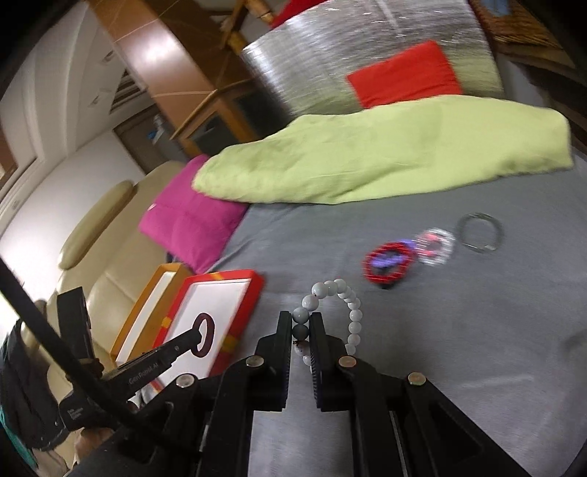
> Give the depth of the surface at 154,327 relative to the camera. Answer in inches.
17.8in
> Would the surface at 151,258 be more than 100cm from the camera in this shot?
no
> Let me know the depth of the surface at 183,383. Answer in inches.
2.5in
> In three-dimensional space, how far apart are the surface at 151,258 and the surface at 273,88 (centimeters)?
86.8cm
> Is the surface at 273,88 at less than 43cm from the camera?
no
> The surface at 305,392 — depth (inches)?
8.3in
